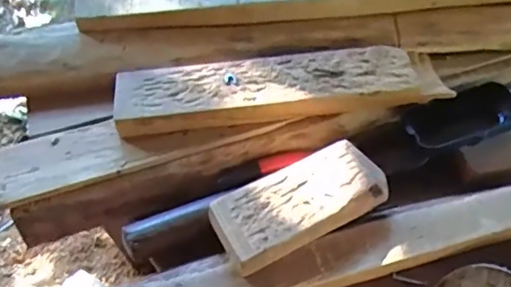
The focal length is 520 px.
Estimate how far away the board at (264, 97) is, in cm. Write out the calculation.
Endpoints: (114, 106), (435, 71)
True size ≈ 29.7 cm
Size in pixels = √((435 − 114)² + (106 − 71)²) = 323 px
Depth = focal length × true size ÷ size in pixels = 520 × 29.7 ÷ 323 = 47.8 cm
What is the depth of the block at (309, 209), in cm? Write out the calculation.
Endpoints: (224, 248), (378, 166)
True size ≈ 14.1 cm
Size in pixels = √((378 − 224)² + (248 − 166)²) = 174 px
Depth = focal length × true size ÷ size in pixels = 520 × 14.1 ÷ 174 = 42.1 cm
